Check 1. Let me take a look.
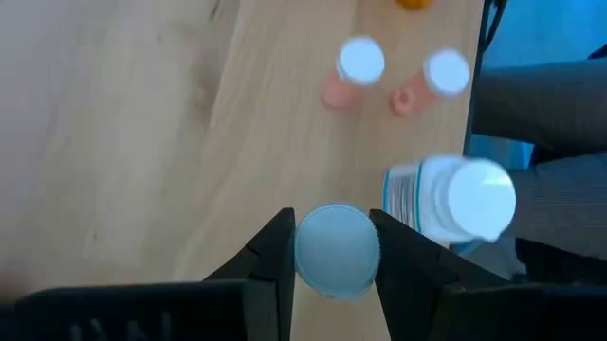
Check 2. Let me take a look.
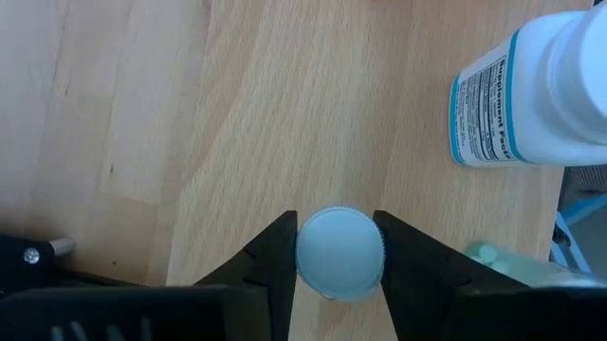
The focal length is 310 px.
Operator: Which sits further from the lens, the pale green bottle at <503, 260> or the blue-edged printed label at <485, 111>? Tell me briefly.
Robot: The more distant is the pale green bottle.
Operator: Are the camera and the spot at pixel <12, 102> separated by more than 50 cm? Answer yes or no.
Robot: No
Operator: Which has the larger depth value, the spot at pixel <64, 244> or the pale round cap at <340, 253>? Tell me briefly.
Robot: The more distant is the spot at pixel <64, 244>.
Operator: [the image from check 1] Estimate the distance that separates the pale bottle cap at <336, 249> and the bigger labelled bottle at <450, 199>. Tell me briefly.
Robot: Somewhere around 9 cm.
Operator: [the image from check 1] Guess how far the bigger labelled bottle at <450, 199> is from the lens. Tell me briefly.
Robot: 15 cm, roughly.
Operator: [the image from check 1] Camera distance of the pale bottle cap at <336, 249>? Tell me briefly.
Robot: 9 cm or so.
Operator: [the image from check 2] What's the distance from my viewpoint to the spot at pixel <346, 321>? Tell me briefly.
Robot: 16 cm, roughly.
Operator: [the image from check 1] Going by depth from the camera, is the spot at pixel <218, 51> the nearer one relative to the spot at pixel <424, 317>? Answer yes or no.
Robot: No
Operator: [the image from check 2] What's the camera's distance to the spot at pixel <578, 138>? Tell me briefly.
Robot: Around 9 cm.
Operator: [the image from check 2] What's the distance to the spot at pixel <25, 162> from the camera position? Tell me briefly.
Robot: The camera is 22 cm from the spot at pixel <25, 162>.
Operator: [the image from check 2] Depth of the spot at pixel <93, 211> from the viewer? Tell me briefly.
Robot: It's about 22 cm away.
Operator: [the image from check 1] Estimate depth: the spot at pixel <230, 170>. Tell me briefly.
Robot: That's 22 cm.
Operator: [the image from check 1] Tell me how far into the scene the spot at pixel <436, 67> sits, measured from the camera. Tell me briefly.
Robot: Maybe 18 cm.
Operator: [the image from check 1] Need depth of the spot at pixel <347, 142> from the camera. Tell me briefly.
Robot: Close to 23 cm.
